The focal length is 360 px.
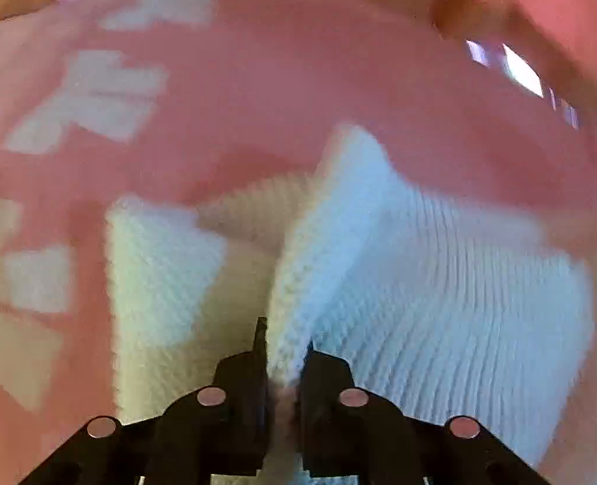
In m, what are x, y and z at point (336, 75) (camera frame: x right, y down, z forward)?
(0.030, -0.128, 0.256)

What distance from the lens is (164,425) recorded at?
67 mm

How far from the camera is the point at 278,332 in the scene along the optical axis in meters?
0.104

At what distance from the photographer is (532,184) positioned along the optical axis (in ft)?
0.867

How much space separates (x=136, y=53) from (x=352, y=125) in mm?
166

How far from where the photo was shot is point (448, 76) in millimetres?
307

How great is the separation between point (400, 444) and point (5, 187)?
21.4cm

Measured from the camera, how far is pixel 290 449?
0.090 meters

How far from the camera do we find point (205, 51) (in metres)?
0.235

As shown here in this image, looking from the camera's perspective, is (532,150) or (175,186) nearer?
(175,186)

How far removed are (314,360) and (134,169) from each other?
14.1 centimetres

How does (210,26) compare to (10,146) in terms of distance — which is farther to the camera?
(210,26)

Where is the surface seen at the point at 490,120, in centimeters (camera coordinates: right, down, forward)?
(18.3, -11.4, 29.2)

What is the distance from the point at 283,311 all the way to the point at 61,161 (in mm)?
154

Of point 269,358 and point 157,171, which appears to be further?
point 157,171

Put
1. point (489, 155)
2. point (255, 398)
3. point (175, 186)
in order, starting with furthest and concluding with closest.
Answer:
1. point (489, 155)
2. point (175, 186)
3. point (255, 398)

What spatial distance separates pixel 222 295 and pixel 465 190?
0.613 feet

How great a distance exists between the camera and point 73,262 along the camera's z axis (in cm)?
14.5

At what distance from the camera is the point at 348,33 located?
294 millimetres

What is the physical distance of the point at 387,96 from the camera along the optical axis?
26.0 cm

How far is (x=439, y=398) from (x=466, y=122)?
238 millimetres

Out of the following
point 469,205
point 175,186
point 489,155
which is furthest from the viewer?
point 489,155

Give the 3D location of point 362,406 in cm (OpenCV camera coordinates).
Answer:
(1.5, 3.7, 7.6)
